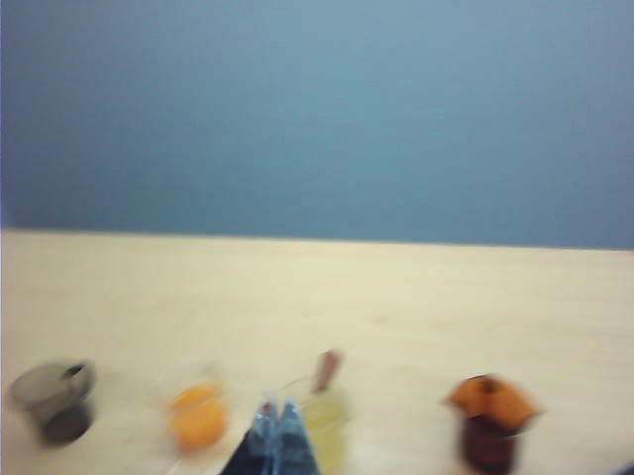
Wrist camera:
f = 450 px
Q: What's the camera's distance to the surface at (337, 452)? (in inches)
A: Roughly 15.4 inches.
Q: How far off is the orange cup at (195, 417) from whoever took this picture? (in inches)
A: Around 15.7 inches.
Q: Camera distance of the surface at (387, 448)? (in inches)
A: About 16.0 inches.
